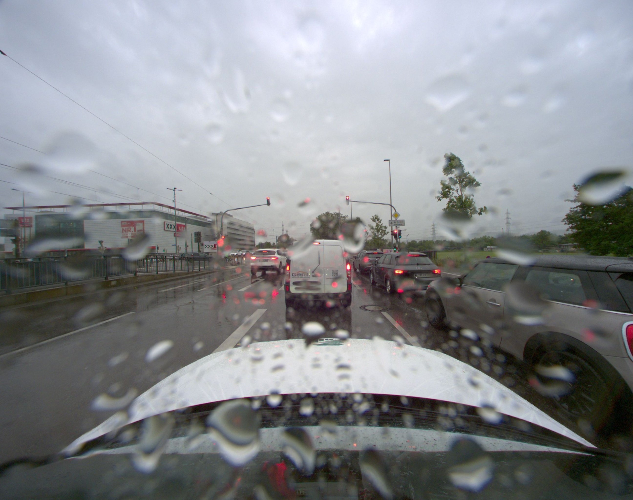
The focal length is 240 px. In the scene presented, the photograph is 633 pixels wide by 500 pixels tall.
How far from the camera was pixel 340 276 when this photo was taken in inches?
231

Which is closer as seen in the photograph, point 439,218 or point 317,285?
point 317,285

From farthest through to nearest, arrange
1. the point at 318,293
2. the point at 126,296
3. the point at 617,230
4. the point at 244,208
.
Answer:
the point at 617,230, the point at 244,208, the point at 126,296, the point at 318,293

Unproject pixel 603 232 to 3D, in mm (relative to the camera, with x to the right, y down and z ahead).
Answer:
(35370, -2007, 29691)

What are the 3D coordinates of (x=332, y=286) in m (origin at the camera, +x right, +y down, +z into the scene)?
(0.28, 0.92, 5.87)

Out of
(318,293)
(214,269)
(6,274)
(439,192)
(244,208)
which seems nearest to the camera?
(318,293)

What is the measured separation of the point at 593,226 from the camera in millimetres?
27748

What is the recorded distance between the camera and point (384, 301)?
737 centimetres

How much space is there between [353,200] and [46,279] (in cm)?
2078

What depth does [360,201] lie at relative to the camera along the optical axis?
2345 cm

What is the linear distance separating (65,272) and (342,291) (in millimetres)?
9155

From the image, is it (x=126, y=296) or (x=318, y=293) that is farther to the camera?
(x=126, y=296)

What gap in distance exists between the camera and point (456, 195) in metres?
17.0

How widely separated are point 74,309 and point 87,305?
40 cm

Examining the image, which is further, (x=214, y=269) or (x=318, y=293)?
(x=214, y=269)

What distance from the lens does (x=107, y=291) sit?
8.62m

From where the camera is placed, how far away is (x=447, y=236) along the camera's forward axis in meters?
21.7

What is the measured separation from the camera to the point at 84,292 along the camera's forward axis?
820 centimetres

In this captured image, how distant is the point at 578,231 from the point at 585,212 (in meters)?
4.10

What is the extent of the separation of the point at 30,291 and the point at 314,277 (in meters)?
8.23

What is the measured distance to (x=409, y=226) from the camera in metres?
22.8

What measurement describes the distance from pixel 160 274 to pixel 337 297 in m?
10.9

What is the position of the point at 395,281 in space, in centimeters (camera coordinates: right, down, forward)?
(232, 102, 742)
